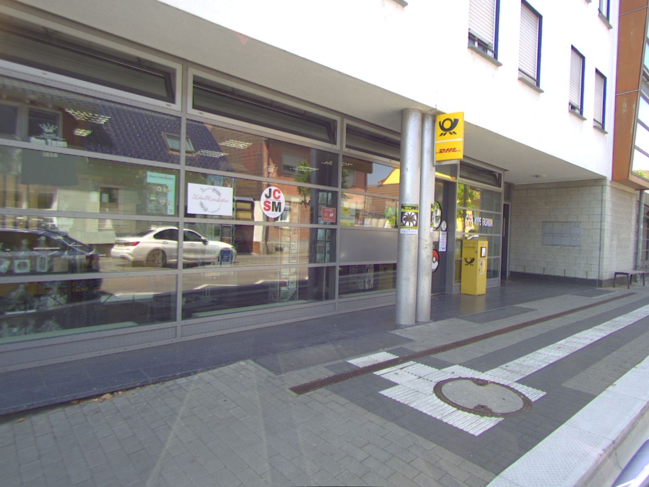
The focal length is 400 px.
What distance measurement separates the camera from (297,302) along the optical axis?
7.38 meters

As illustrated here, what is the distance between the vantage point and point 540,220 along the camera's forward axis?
12.5 m

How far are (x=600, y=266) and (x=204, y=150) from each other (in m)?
11.0

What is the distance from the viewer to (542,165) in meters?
9.92

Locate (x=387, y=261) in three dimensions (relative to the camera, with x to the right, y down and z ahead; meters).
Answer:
(1.13, 0.31, 7.14)

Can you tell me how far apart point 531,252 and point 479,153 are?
5.50 meters

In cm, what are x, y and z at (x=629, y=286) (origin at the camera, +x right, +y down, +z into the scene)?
(885, 119, 1141)

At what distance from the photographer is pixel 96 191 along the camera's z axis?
4261 mm

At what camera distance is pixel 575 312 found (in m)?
7.07

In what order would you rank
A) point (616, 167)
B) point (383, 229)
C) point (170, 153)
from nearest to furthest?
point (383, 229) → point (170, 153) → point (616, 167)

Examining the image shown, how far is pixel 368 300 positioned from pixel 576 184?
870cm

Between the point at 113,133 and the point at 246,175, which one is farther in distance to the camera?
the point at 113,133

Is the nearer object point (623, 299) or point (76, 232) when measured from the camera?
point (76, 232)

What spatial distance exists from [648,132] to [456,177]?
884 centimetres

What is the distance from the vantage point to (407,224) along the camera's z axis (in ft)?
18.9

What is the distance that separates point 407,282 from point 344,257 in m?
1.11

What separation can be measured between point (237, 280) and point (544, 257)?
9432mm

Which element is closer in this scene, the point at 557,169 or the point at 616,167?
the point at 557,169

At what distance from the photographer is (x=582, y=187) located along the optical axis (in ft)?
37.9

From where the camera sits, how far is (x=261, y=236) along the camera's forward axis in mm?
24108

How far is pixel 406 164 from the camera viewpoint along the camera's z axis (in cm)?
576

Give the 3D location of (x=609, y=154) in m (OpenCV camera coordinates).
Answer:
(8.00, -2.40, 10.98)

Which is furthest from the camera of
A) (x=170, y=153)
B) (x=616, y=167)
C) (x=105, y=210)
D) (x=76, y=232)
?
(x=616, y=167)
